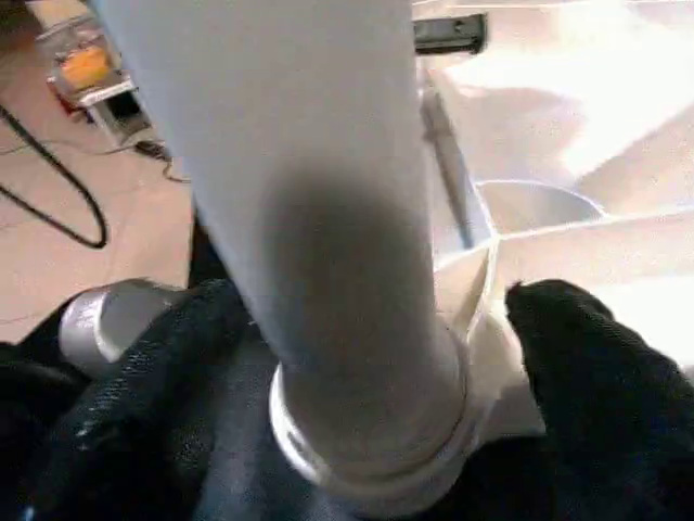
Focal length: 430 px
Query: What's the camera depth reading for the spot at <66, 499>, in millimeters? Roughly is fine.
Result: 51 millimetres.
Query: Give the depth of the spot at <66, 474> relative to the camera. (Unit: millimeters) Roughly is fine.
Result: 52 millimetres.
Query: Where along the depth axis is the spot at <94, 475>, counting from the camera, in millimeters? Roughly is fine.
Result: 53 millimetres.
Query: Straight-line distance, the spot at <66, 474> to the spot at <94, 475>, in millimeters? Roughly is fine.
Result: 3 millimetres.
